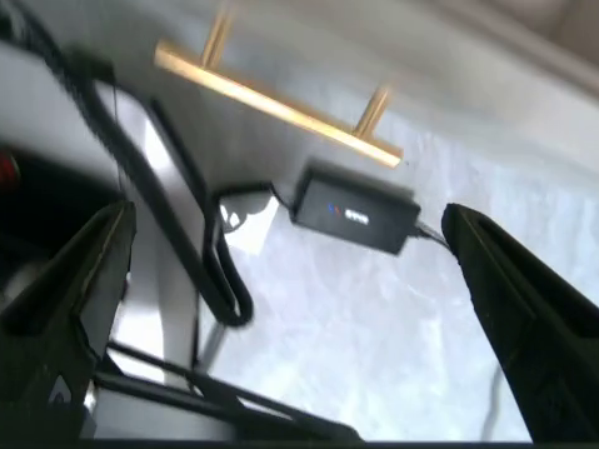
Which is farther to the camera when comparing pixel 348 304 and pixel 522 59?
pixel 348 304

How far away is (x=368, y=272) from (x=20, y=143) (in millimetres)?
587

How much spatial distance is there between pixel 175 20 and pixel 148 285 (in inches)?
15.48

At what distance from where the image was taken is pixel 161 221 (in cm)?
44.1

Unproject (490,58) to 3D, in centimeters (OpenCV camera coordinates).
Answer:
(6.2, -5.5, 13.9)

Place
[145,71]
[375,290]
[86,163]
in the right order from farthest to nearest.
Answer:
[375,290], [145,71], [86,163]

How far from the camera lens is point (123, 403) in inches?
10.53

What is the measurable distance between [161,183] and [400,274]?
503 millimetres

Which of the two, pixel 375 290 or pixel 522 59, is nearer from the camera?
pixel 522 59

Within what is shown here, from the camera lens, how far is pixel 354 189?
0.70 metres

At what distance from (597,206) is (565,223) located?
0.200ft

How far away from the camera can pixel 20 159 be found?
0.41 meters

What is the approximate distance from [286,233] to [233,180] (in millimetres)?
133

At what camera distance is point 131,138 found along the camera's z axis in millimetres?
409

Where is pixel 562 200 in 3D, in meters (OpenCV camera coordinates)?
(0.471, -0.043, 0.779)

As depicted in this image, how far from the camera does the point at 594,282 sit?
0.86 metres

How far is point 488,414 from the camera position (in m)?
0.96

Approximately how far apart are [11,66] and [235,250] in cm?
45.1

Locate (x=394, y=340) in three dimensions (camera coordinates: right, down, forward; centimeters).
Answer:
(18.9, 23.6, 84.7)

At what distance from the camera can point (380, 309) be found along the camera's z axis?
81.2 centimetres

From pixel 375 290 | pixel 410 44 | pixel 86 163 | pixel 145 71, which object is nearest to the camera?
pixel 410 44

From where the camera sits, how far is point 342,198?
69.6cm

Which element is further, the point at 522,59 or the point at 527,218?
the point at 527,218
